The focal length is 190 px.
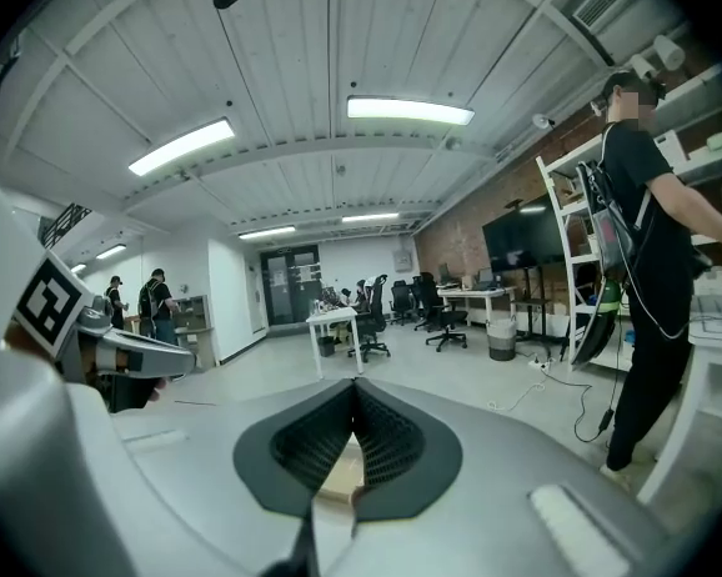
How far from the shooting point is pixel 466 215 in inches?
126.01

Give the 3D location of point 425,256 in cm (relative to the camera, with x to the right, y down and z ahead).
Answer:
(177.2, -87.5, 501.7)

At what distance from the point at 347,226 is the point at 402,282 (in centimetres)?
204.7

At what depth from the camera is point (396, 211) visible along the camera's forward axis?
3.872 m

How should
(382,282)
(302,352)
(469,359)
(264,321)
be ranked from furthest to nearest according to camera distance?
1. (264,321)
2. (302,352)
3. (382,282)
4. (469,359)

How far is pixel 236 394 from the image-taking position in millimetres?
1793

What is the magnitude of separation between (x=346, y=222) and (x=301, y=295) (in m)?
2.297

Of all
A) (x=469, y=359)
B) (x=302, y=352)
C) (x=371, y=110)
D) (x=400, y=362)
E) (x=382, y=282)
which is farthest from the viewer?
(x=302, y=352)

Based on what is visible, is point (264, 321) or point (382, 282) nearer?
point (382, 282)

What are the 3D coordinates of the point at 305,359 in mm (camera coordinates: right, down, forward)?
(-911, 1166, 2930)

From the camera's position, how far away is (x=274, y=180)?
246.0 centimetres

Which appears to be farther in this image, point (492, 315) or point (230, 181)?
point (492, 315)

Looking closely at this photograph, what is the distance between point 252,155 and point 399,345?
3.365 m

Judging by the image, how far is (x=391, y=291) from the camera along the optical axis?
495.1cm

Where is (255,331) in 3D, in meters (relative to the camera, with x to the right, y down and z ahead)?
(-2.642, 1.090, 4.301)

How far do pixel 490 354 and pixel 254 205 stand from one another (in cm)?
430.2

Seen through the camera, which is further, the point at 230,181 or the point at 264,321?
the point at 264,321

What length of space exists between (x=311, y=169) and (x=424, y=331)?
3434mm

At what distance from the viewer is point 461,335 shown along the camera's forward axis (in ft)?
8.688

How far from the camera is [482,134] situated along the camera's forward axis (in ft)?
6.078

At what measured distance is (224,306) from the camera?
316.7 centimetres

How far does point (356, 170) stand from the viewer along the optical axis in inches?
103.56

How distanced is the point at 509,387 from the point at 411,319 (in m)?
3.725
